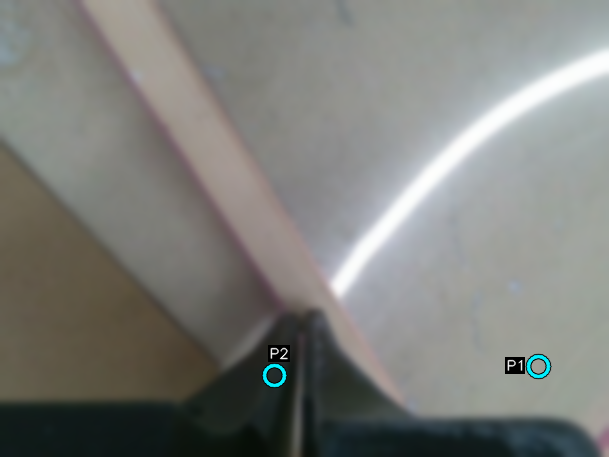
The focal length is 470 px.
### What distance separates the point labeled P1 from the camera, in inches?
Maybe 8.5 inches.

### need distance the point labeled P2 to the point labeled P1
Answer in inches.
roughly 6.9 inches

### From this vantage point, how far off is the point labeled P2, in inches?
Estimated at 3.6 inches.

